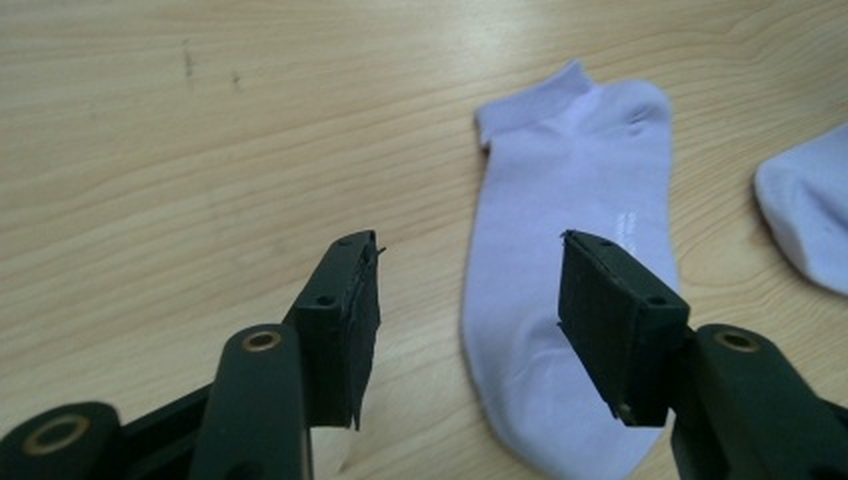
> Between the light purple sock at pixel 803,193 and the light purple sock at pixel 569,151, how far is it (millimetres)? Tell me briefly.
Approximately 106 mm.
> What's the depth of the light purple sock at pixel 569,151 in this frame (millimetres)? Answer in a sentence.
The camera is 196 mm from the light purple sock at pixel 569,151.
